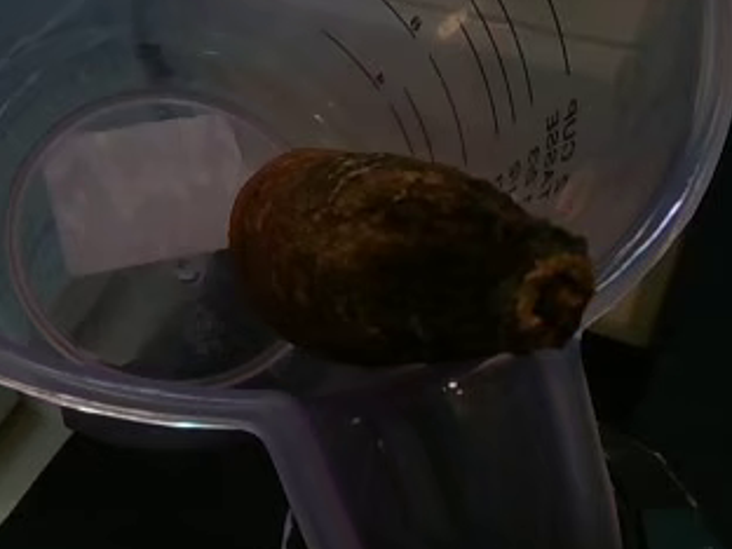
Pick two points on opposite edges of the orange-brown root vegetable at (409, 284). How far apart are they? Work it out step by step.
True span: about 1.6 cm
Edge pixels: (404, 365), (418, 160)
Span in the image = sqrt((418 - 404)^2 + (365 - 160)^2) = 205 px
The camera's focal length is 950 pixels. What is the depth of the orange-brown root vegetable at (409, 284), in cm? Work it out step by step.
Depth = focal length * true span / span in the image = 950 * 1.6 / 205 = 7.4 cm
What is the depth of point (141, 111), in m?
0.168
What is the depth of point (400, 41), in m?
0.159
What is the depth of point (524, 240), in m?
0.064
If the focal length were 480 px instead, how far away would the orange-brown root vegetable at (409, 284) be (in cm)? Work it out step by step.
Depth = focal length * true span / span in the image = 480 * 1.6 / 205 = 3.7 cm
